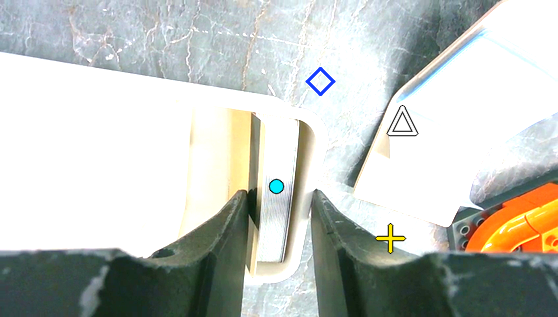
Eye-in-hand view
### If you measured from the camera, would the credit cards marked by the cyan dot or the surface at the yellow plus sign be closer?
The credit cards marked by the cyan dot sits closer.

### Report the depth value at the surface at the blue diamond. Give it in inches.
It's about 7.6in away.

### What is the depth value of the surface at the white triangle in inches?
8.1in.

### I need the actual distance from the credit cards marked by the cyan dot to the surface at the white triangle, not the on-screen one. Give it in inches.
~5.0in

